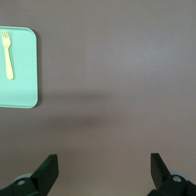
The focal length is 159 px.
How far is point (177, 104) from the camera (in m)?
0.551
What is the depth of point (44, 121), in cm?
56.3
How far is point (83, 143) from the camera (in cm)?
57.6
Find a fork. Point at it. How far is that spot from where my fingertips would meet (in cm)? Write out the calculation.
Where the fingertips would meet: pixel (104, 156), depth ~ 16.4 cm
Fork: pixel (7, 53), depth ~ 52.0 cm
Ahead = object depth - fingertip depth = 52.0 - 16.4 = 35.6 cm
Right of the fingertips ~ -34.8 cm
Down from the fingertips ~ -21.1 cm
Straight-line distance = sqrt(ahead**2 + right**2 + down**2) = sqrt(35.6**2 + (-34.8)**2 + (-21.1)**2) = 54.1 cm
